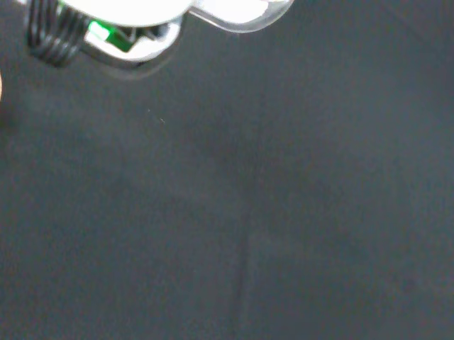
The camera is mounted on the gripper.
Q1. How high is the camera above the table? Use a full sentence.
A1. The lens's height over the table is 296 millimeters.

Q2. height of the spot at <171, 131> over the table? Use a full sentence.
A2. The spot at <171, 131> is 0 millimeters above the table.

